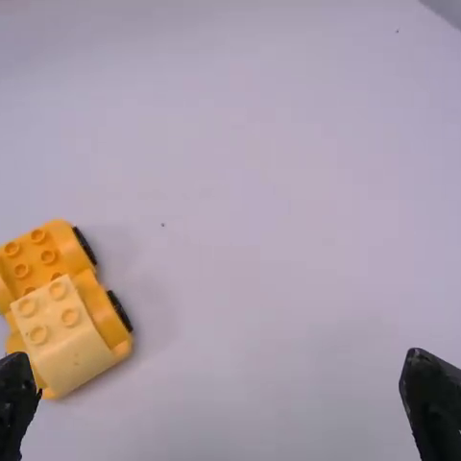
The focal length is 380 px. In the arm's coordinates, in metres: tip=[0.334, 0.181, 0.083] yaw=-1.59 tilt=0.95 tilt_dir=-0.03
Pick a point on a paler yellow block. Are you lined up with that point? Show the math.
Paler yellow block: pixel (61, 336)
Spot straight below the gripper: (213, 408)
Error right in the image ≈ -0.074 m
Error up in the image ≈ 0.029 m
Image right, in the arm's axes = (cos(yaw), sin(yaw)) = (cos(-1.59), sin(-1.59)) = (-0.019, -1.000)
Image up, in the arm's axes = (-sin(yaw), cos(yaw)) = (1.000, -0.019)
Move = error right · image right + error up · image up = -0.074 · (-0.019, -1.000) + 0.029 · (1.000, -0.019) = (0.030, 0.073) m
New position = tip + move = (0.334, 0.181) + (0.030, 0.073) = (0.364, 0.254) m
Length of the move = √(0.030² + 0.073²) = 0.079 m
Lined up (within 0.02 m)? 0.079 ≥ 0.02, so no
